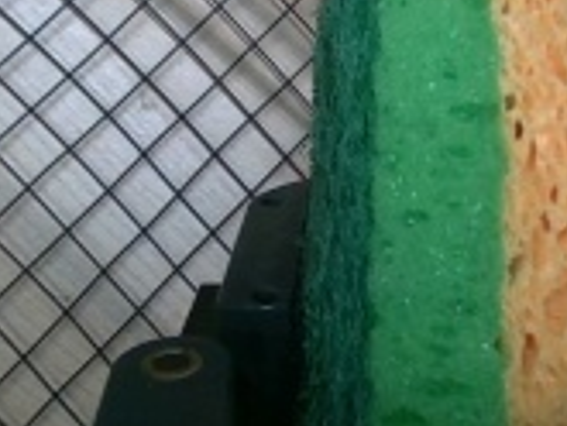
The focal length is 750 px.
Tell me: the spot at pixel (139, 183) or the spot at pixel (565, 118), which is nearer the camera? the spot at pixel (565, 118)
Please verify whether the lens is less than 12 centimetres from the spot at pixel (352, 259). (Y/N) Y
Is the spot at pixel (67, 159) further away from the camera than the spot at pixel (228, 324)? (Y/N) Y
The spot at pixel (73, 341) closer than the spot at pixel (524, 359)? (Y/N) N
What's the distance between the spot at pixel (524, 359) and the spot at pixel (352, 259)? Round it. about 2 centimetres
